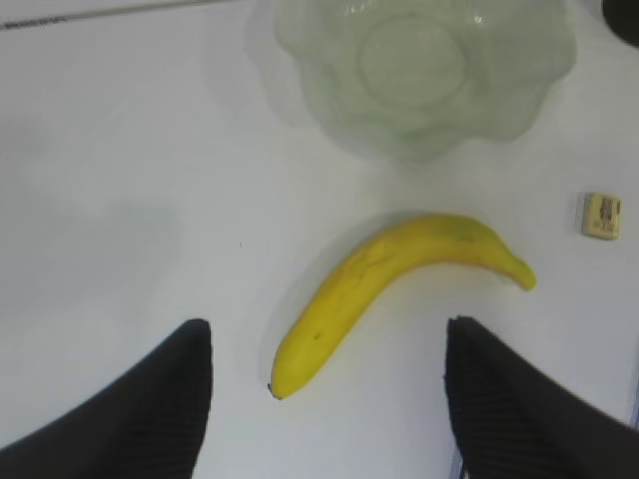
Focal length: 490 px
Were the wrist camera rolled upside down about its lens axis, would the banana show up to the left or right of the yellow eraser?
Options: right | left
Answer:
right
Which side of the yellow eraser, right or left from the camera's view, can a gripper come in from sideways with no risk of bumping the banana?
Options: left | right
Answer:
right
